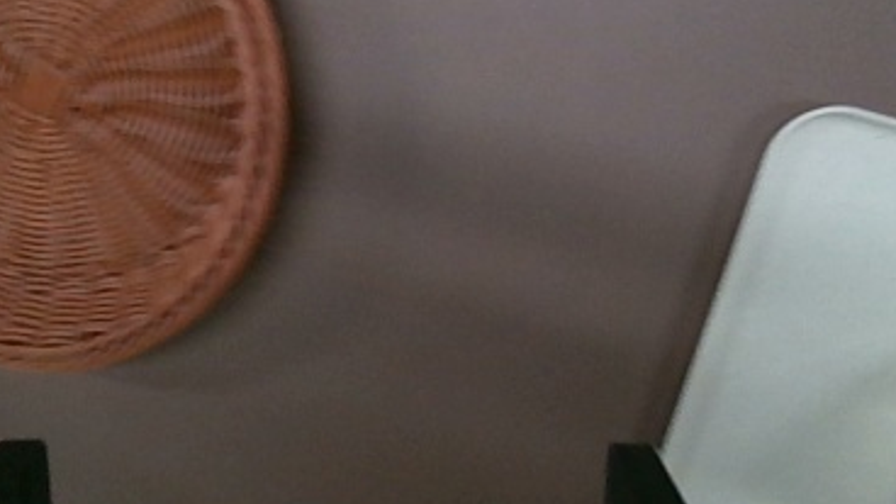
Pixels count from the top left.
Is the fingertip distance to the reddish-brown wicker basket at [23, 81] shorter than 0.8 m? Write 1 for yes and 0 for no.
1

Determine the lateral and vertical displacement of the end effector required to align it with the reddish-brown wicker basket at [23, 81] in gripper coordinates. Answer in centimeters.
Left by 19.6 cm and up by 3.2 cm.

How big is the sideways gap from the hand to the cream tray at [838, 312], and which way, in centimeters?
Right by 23.6 cm.

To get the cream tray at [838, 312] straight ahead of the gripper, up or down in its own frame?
Down.

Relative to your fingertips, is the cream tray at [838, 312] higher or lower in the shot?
Higher.

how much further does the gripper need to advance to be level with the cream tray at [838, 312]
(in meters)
0.308 m.

